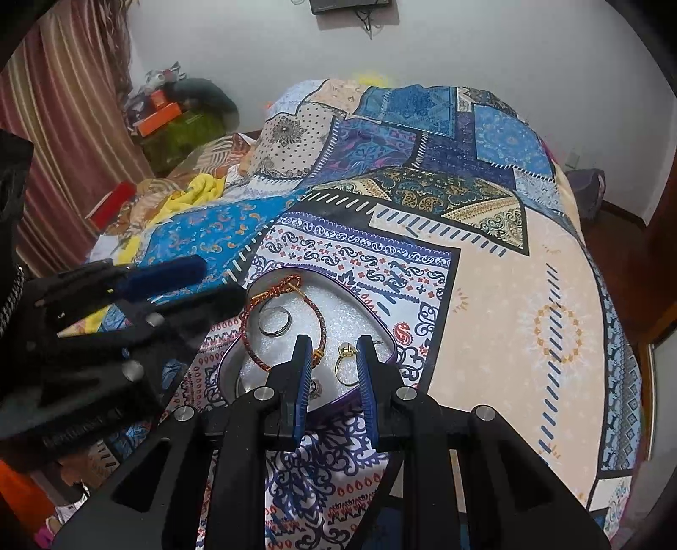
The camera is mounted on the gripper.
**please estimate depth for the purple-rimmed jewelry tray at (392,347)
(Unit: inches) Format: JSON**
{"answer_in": 5.3}

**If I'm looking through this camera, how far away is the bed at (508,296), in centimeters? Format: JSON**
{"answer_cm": 17.7}

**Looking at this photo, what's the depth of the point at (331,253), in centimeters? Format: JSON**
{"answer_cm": 22.0}

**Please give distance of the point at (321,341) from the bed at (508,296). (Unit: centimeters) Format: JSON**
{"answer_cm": 15.4}

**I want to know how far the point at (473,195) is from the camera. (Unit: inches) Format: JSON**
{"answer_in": 9.5}

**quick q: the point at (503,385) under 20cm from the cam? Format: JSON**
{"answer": true}

